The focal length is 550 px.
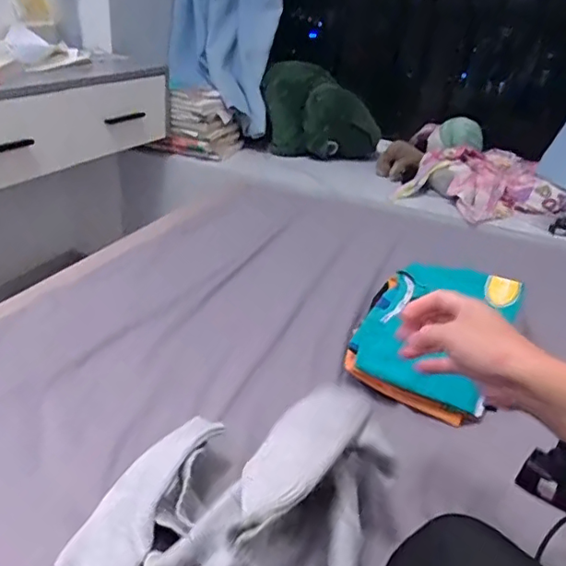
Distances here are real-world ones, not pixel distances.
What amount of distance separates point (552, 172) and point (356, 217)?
79.4 cm

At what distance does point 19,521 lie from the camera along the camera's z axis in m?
0.57

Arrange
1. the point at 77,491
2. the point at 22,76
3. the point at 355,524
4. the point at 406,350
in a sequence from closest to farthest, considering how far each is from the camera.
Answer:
the point at 355,524 < the point at 406,350 < the point at 77,491 < the point at 22,76

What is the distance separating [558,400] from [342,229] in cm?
118.3

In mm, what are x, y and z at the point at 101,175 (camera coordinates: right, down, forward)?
(-524, -310, 1592)

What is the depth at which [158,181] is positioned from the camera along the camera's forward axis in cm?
167.8

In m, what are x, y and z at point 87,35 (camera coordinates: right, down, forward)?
(-0.543, -0.687, 1.528)

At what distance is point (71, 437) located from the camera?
25.99 inches

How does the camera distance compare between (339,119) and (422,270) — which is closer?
(422,270)

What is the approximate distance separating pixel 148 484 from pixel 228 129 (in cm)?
125.1

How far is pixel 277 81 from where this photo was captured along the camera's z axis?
1.64 meters

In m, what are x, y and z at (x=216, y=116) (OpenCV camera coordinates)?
(-0.192, -0.478, 1.582)

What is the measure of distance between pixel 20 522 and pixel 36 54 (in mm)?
1148

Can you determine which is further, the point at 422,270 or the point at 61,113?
the point at 61,113

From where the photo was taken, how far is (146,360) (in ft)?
2.77

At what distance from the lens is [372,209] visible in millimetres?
1465

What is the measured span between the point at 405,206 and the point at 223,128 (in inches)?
23.05

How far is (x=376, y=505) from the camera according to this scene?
613 millimetres

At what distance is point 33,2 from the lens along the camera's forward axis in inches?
58.55

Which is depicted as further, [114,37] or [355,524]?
[114,37]

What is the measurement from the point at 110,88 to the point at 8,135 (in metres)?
0.33

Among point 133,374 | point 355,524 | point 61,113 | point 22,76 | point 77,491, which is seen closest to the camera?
point 355,524

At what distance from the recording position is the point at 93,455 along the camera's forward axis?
0.65 m
